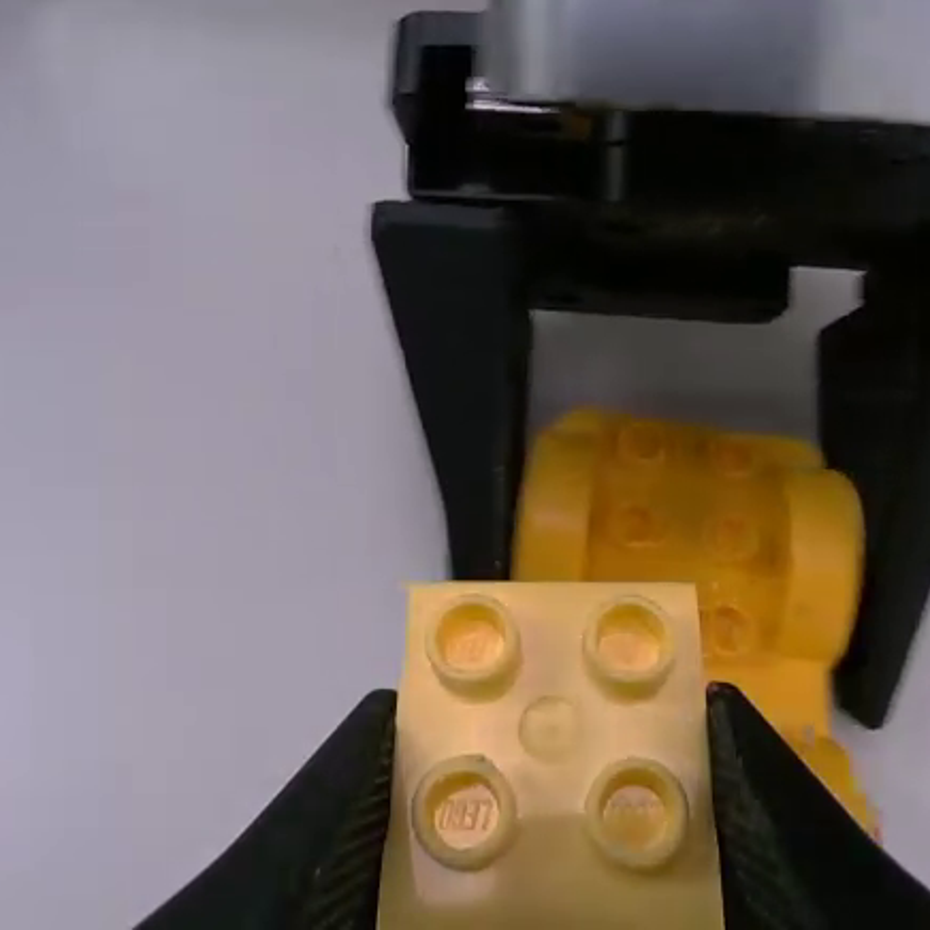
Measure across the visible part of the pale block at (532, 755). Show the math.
Actual size ≈ 3.2 cm
Opposite edges: (395, 755), (709, 755)
Size in pixels = 709 - 395 = 314 px
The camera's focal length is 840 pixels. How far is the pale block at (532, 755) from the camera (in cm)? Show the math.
Depth = focal length * actual size / size in pixels = 840 * 3.2 / 314 = 8.6 cm
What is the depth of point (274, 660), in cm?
15.6
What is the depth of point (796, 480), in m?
0.132
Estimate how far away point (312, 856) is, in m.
0.063
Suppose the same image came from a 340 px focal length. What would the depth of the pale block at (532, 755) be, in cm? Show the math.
Depth = focal length * actual size / size in pixels = 340 * 3.2 / 314 = 3.5 cm
